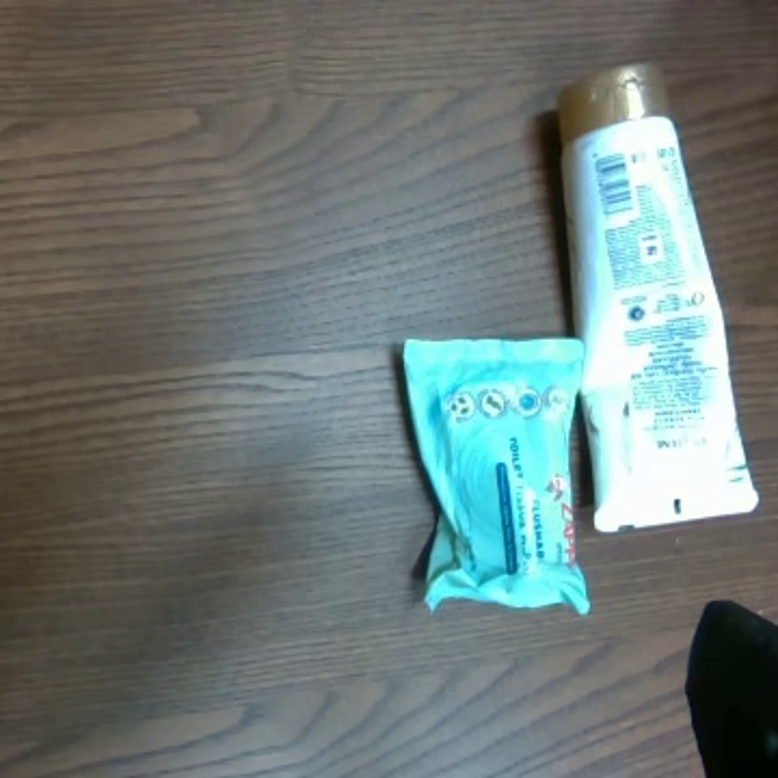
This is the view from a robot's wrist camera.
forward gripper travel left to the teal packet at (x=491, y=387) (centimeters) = 22.1
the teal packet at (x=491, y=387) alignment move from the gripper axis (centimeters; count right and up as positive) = (+8.3, -6.9)
